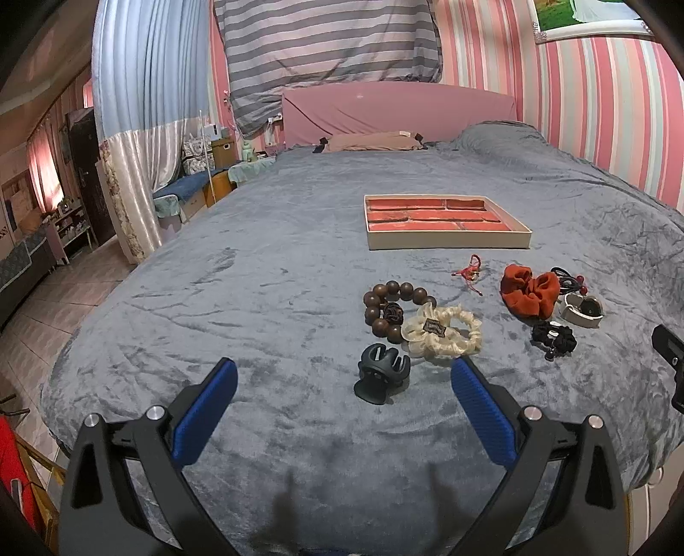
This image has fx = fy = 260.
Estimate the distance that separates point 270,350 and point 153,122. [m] 2.02m
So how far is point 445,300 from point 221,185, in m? 2.01m
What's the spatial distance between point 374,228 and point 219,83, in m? 2.35m
